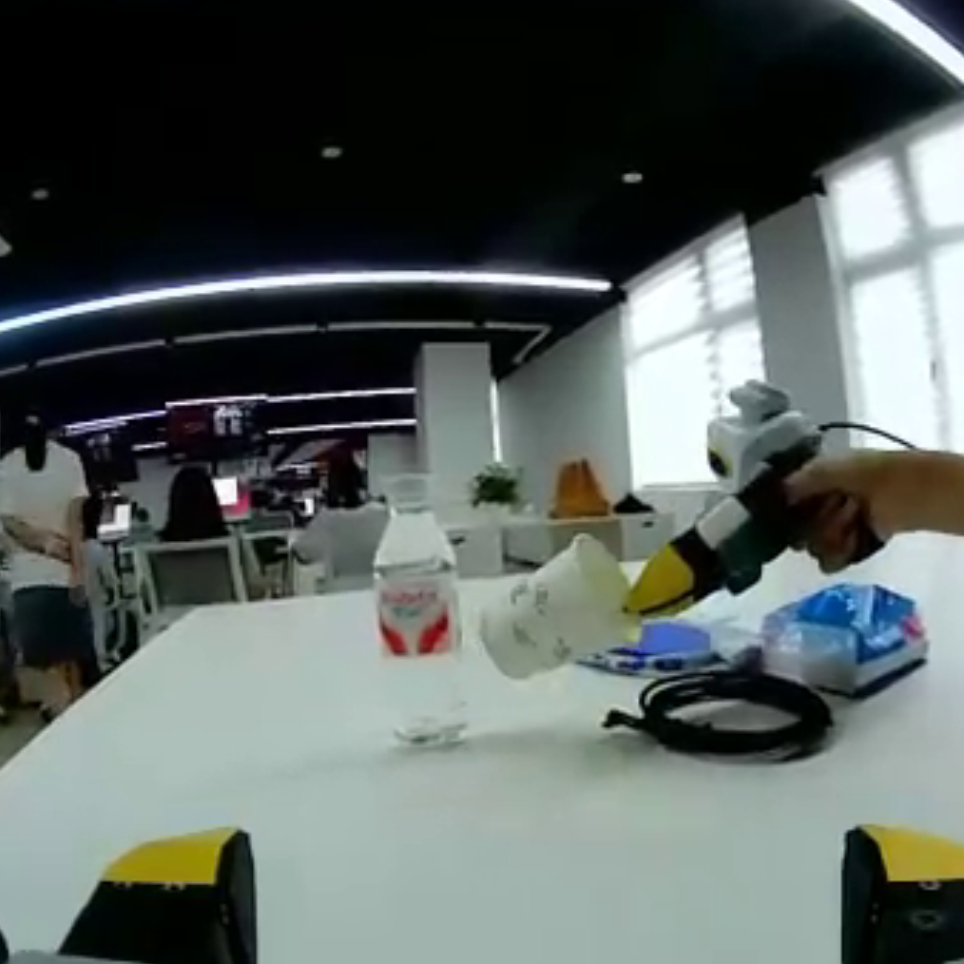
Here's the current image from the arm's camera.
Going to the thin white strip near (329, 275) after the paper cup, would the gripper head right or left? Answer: left
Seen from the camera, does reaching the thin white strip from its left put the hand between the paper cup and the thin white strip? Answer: no
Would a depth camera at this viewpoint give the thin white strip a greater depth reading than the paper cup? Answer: yes
